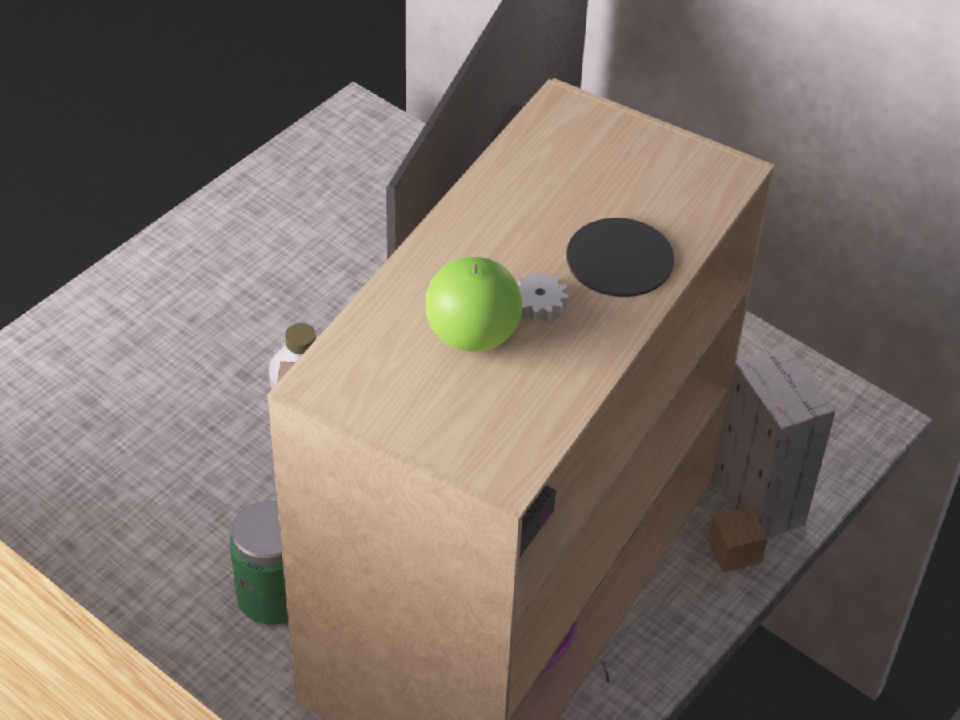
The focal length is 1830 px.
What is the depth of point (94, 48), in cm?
343.0
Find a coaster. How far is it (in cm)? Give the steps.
Pixel: (620, 257)
Edges: (566, 257), (674, 257)
Span in the image = 674 - 566 = 108 px
True span ≈ 8.7 cm
Depth = focal length × true span / span in the image = 1830 × 8.7 / 108 = 147.4 cm
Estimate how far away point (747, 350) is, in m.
2.012
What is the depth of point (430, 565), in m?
1.410
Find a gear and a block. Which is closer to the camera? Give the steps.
Gear: at (542, 297), depth ≈ 143.5 cm
Block: at (737, 539), depth ≈ 178.9 cm
Depths: 143.5 < 178.9
Closer: gear
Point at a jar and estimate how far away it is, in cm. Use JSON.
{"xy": [259, 563], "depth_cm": 168.2}
